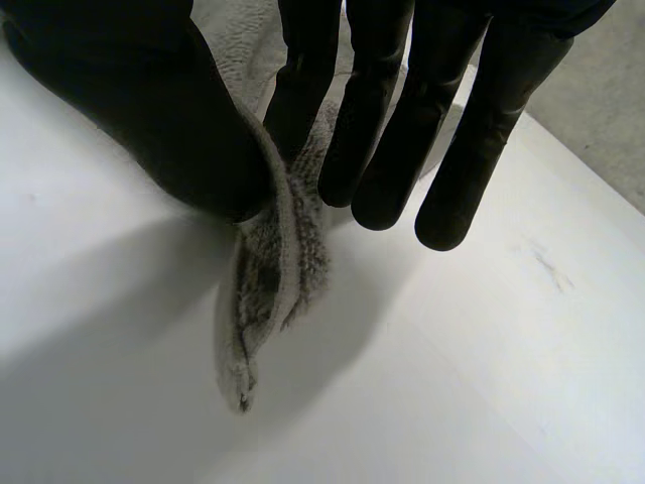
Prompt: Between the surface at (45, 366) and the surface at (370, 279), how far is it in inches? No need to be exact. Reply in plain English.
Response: I'd say 5in.

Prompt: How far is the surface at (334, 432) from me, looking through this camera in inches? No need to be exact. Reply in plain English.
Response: I'd estimate 5in.

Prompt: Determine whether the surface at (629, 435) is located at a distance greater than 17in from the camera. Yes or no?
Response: No.

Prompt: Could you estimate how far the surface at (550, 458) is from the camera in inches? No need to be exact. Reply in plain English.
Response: I'd say 7in.

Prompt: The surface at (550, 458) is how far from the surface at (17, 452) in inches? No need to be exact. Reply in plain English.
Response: Approximately 8in.

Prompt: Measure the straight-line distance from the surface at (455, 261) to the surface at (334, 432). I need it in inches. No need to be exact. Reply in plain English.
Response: approx 5in

